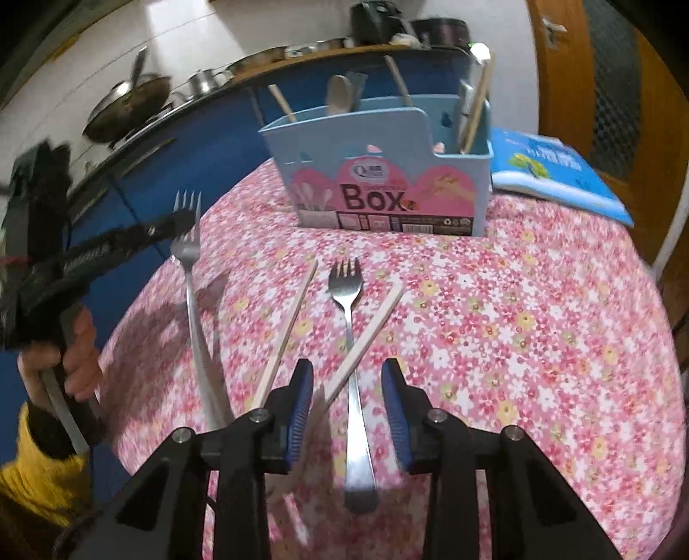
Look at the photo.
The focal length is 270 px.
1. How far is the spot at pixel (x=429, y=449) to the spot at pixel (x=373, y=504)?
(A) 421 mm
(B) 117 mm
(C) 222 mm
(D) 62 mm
(D)
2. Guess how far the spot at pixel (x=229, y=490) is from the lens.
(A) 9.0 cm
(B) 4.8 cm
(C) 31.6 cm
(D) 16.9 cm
(B)
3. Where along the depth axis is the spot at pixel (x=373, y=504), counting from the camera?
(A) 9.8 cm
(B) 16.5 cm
(A)
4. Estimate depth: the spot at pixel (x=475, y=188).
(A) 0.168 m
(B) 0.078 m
(A)
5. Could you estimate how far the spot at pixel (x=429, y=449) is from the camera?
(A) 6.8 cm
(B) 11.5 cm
(A)
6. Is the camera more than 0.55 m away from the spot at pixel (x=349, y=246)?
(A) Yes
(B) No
(B)
